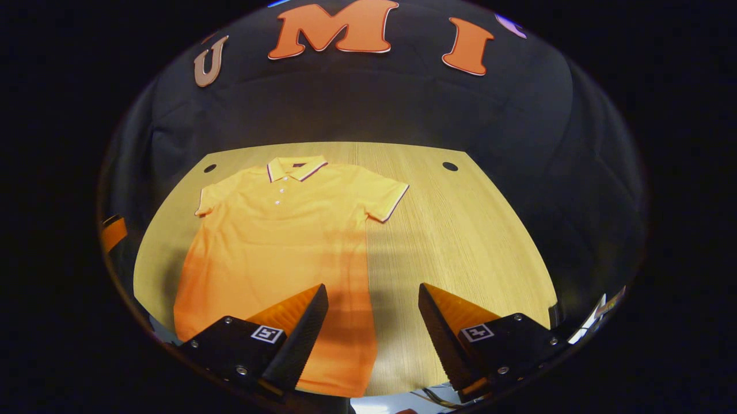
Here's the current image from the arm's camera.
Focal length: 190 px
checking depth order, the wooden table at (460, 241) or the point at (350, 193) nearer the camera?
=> wooden table at (460, 241)
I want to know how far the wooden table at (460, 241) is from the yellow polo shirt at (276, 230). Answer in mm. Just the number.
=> 349
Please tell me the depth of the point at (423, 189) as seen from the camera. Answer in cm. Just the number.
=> 43.2
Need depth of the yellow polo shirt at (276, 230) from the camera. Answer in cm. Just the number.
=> 30.6
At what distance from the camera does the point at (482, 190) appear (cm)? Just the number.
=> 46.1
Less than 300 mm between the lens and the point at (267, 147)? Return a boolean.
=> False
